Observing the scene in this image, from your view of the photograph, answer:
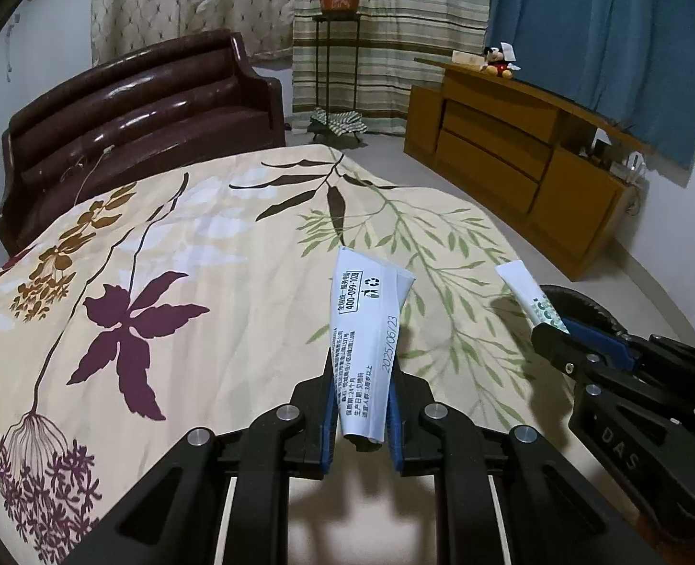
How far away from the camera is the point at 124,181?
42.99 inches

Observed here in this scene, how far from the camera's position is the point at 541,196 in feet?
3.388

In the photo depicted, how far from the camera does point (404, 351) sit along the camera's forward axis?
16.9 centimetres

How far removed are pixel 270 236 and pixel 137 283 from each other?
4.89 inches

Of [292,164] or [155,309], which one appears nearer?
[155,309]

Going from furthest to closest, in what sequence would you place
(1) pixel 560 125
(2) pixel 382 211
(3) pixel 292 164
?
1. (1) pixel 560 125
2. (3) pixel 292 164
3. (2) pixel 382 211

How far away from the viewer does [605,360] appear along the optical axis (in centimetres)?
8.9

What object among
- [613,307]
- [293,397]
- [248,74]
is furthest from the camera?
[248,74]

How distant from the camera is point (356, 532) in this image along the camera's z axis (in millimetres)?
99

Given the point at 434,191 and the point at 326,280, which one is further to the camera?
the point at 434,191

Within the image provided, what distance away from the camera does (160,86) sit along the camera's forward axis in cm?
131.5

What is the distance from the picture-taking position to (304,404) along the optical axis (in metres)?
0.085

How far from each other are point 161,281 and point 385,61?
2153 millimetres

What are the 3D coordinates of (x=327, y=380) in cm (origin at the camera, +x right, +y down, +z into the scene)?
(-0.7, 3.3, 9.6)

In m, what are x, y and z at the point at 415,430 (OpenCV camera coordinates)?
(0.018, 0.041, 0.073)

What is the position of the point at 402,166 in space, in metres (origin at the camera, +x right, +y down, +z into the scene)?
(0.329, -0.713, 1.680)

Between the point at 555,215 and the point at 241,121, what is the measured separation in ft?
5.497

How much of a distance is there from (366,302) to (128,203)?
0.402 m

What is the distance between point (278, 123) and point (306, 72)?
0.611 meters

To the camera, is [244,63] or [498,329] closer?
[498,329]

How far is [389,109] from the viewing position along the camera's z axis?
1.902 meters

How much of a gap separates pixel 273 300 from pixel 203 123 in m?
1.741

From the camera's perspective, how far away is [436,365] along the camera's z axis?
0.531 ft
